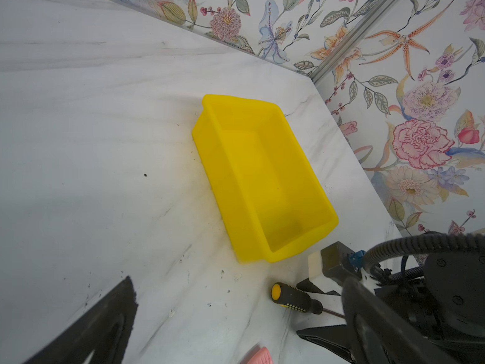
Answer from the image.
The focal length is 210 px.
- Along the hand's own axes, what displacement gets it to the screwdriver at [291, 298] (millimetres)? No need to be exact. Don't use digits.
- right: seventy millimetres, down: one hundred eighty-five millimetres and forward: one hundred twenty-one millimetres
